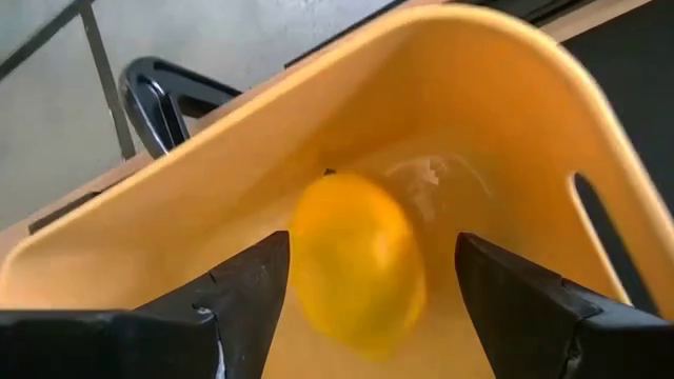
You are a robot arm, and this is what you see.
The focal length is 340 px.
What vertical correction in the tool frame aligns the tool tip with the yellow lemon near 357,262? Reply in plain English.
Move 0.7 cm down.

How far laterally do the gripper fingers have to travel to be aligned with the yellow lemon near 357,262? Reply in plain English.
It comes to 0.4 cm to the left.

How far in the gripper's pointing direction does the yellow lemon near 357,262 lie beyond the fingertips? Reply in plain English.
About 0.5 cm, forward only.

